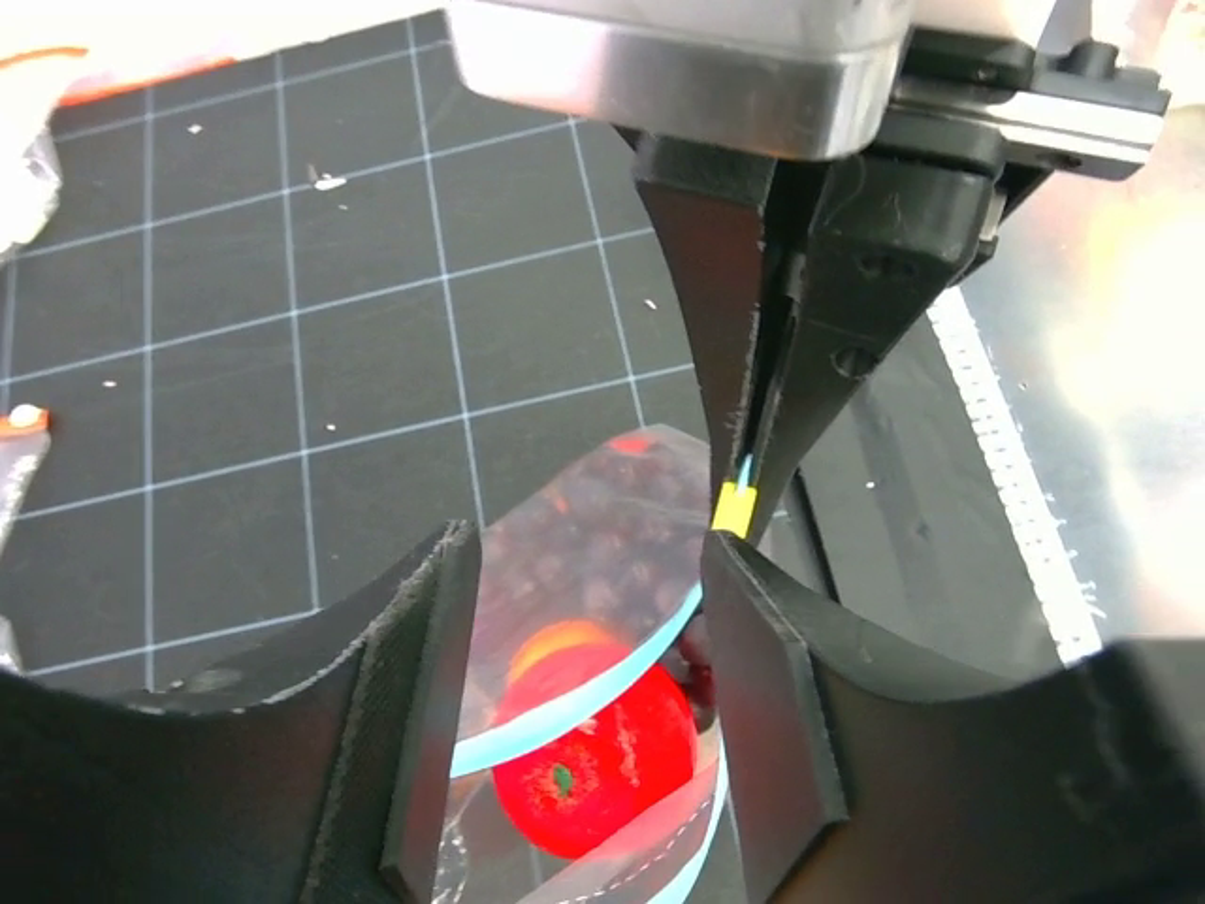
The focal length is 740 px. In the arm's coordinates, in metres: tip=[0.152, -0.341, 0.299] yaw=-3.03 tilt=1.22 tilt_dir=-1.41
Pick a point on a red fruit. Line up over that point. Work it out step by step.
Red fruit: pixel (633, 752)
Where the gripper would land: (666, 655)
Gap right in the picture: about -0.007 m
Gap up in the picture: about -0.044 m
Picture right, in the arm's axes = (cos(yaw), sin(yaw)) = (cos(-3.03), sin(-3.03)) = (-0.994, -0.111)
Picture up, in the arm's axes = (-sin(yaw), cos(yaw)) = (0.111, -0.994)
Move = gap right * picture right + gap up * picture up = -0.007 * (-0.994, -0.111) + (-0.044) * (0.111, -0.994) = (0.002, 0.045) m
New position = tip + move = (0.152, -0.341) + (0.002, 0.045) = (0.154, -0.296) m
Length of the move = sqrt(0.002^2 + 0.045^2) = 0.045 m
Lined up before the move (within 0.02 m)? 0.045 >= 0.02, so no
